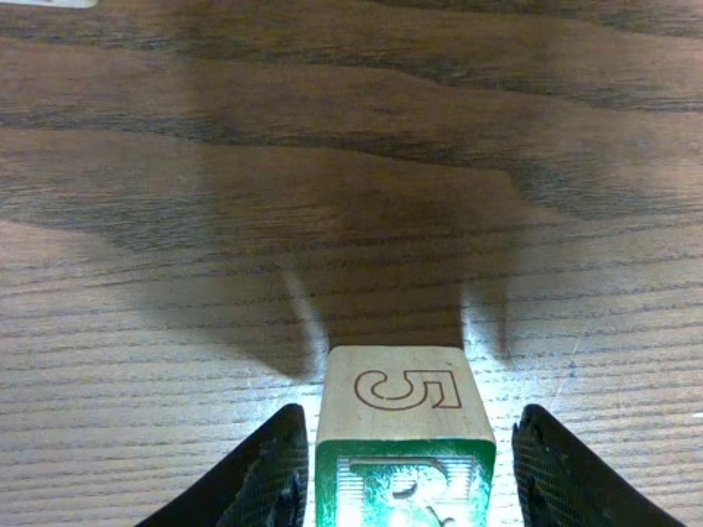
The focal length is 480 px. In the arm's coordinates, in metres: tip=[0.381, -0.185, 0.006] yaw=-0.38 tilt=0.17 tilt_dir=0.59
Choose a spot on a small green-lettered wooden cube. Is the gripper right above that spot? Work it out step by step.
Small green-lettered wooden cube: at (406, 441)
Spot straight below the gripper: (402, 432)
Error right in the image ≈ -0.001 m
Error up in the image ≈ 0.010 m
Image right, in the arm's axes = (cos(yaw), sin(yaw)) = (cos(-0.38), sin(-0.38)) = (0.929, -0.371)
Image up, in the arm's axes = (-sin(yaw), cos(yaw)) = (0.371, 0.929)
Move = error right * image right + error up * image up = -0.001 * (0.929, -0.371) + 0.010 * (0.371, 0.929) = (0.003, 0.010) m
Goal = tip + move = (0.381, -0.185) + (0.003, 0.010) = (0.384, -0.175) m
Distance to move = sqrt(0.003^2 + 0.010^2) = 0.010 m
Lined up (within 0.02 m)? 0.010 < 0.02, so yes
